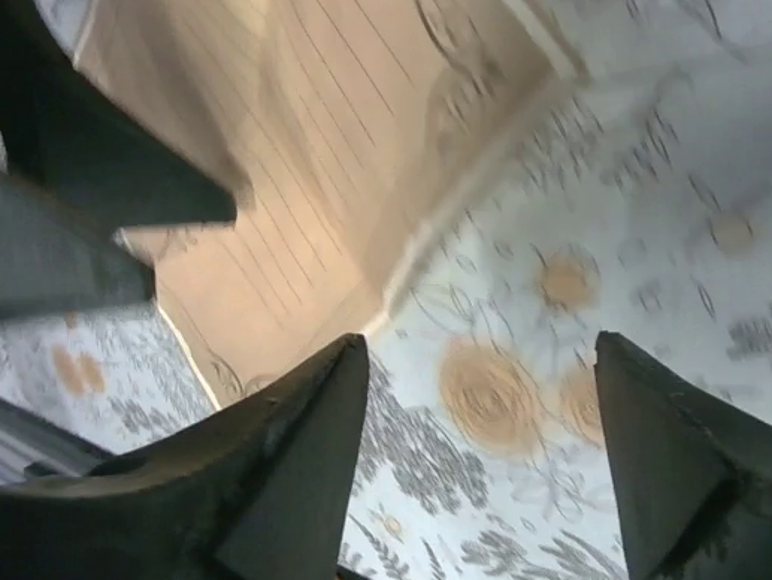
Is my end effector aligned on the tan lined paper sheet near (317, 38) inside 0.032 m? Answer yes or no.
no

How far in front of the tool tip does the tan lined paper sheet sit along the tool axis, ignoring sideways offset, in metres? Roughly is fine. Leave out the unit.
0.11

